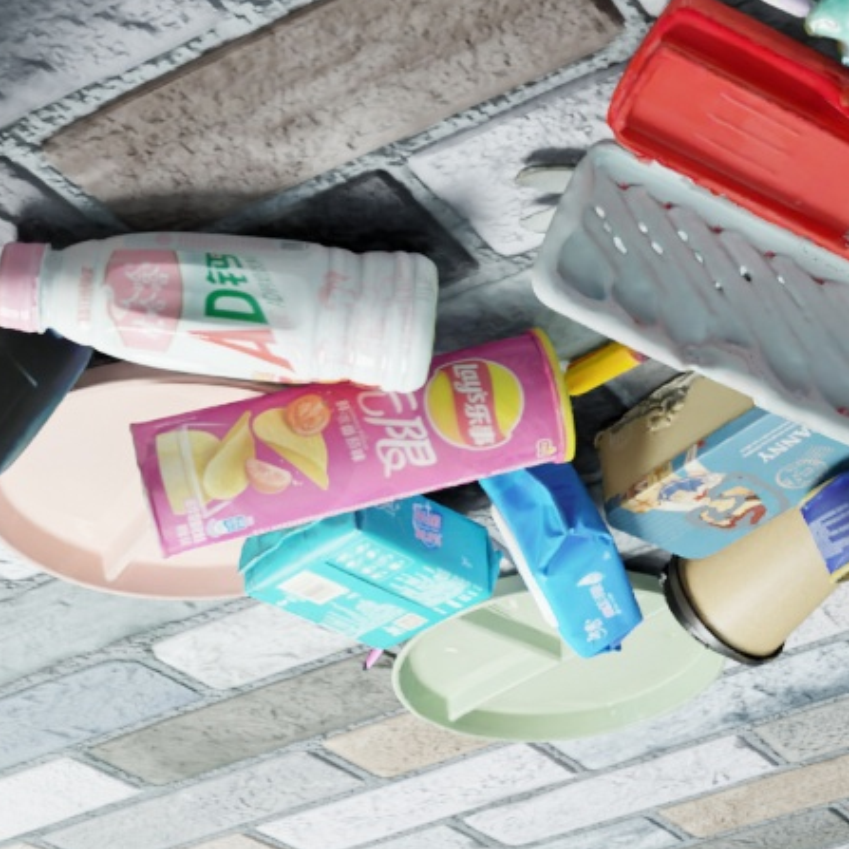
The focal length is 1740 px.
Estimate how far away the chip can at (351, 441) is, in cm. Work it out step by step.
Edge pixels: (146, 492), (567, 391)
Physical size across the line of sight ≈ 21.7 cm
Apparent size = √((567 − 146)² + (492 − 391)²) = 433 px
Depth = focal length × physical size ÷ apparent size = 1740 × 21.7 ÷ 433 = 87.2 cm
